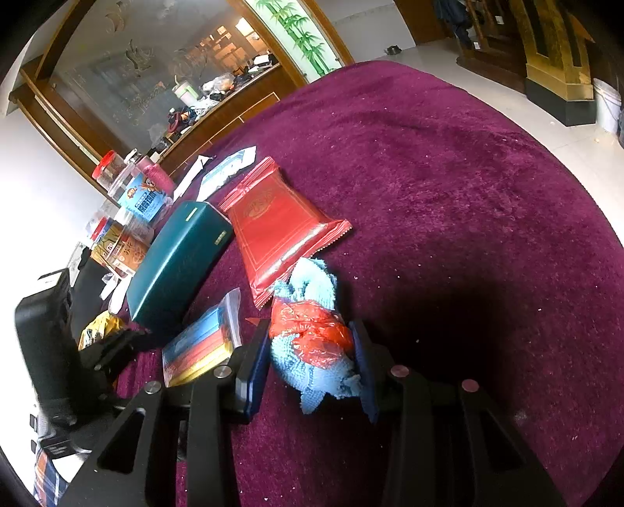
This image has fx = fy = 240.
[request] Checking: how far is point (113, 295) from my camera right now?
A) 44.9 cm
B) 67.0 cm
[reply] A
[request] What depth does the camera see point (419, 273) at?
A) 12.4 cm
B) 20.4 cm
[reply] A
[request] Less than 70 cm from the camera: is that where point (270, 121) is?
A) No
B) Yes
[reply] B
